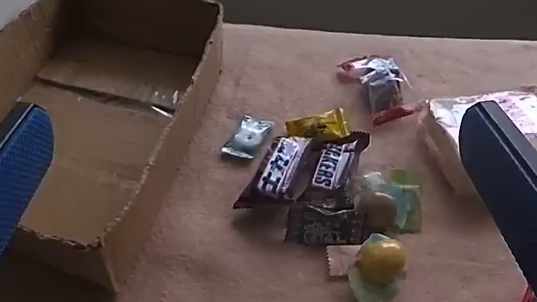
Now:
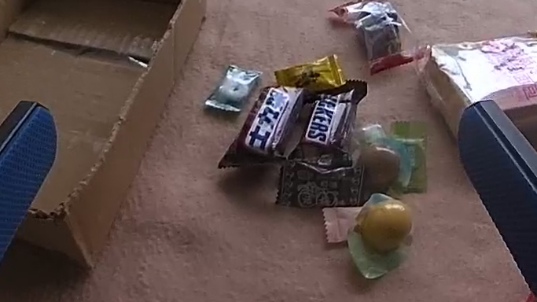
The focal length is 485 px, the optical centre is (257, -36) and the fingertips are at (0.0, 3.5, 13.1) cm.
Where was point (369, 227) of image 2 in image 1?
[367, 262]
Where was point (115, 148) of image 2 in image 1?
[144, 189]
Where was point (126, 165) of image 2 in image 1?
[150, 204]
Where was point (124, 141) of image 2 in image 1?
[151, 183]
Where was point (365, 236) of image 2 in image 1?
[363, 270]
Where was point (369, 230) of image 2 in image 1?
[367, 265]
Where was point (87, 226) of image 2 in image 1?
[116, 258]
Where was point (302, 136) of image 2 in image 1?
[309, 181]
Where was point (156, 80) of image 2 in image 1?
[179, 129]
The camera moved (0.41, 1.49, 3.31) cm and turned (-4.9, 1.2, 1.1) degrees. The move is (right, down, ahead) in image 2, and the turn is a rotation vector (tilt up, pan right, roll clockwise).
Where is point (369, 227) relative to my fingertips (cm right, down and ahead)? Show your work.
In image 1: (367, 262)
Lens distortion: too large to triangulate
Estimated depth: about 22.3 cm
Right of the camera: about 5.9 cm
Down from the camera: about 13.9 cm
Offset = (right, down, depth) - fingertips = (5.9, 13.9, 22.3) - (0.0, 3.5, 13.1) = (5.9, 10.4, 9.2) cm
Is that point where the fingertips would close? no
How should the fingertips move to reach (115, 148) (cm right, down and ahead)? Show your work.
In image 1: (144, 189)
Lens distortion: large, but it has little effect on this depth
Corrected for the turn = (144, 189) rotated by (4.9, -1.2, -1.1) degrees = (141, 143)
Parallax in x = 141 - 115 = 26 px
Pixels from centre = 141 - 257 = -116 px
Depth = (focal length * move right - pixels from centre * move ahead) / parallax = (485 * 0.41 - (-116) * 3.31) / 26 = (198.85 - (-383.96)) / 26 = 582.81 / 26 = 22.4 cm
Right of the camera: about -7.1 cm
Down from the camera: about 9.3 cm
Offset = (right, down, depth) - fingertips = (-7.1, 9.3, 22.4) - (0.0, 3.5, 13.1) = (-7.1, 5.8, 9.3) cm
Is that point where the fingertips would close? no
